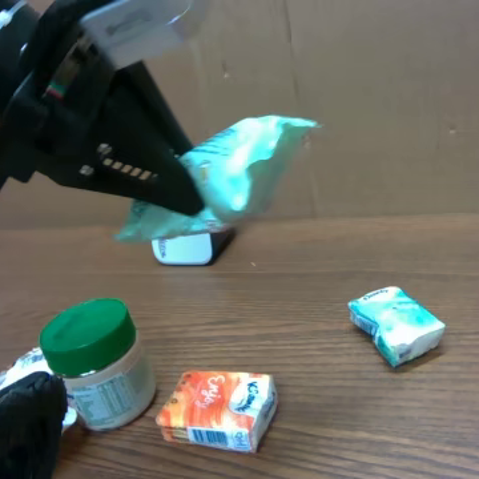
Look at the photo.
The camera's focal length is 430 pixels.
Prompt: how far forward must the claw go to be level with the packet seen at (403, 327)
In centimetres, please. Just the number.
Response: 21

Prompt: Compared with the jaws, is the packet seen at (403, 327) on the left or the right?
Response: right

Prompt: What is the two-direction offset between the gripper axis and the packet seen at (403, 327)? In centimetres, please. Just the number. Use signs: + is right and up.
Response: 9, -14

